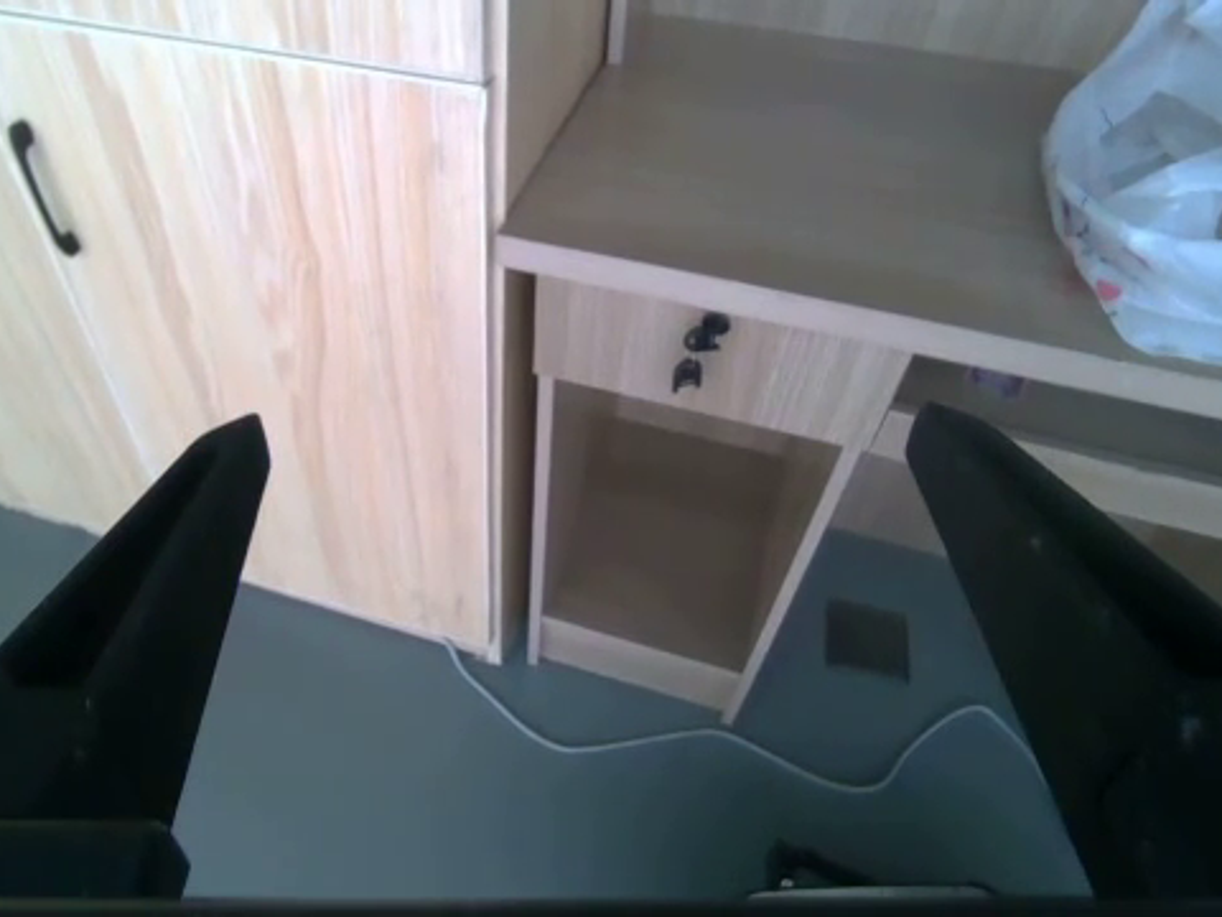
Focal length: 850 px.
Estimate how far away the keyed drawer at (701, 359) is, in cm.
64.4
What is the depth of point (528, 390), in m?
0.790
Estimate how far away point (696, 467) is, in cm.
115.1
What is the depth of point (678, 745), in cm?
103.1
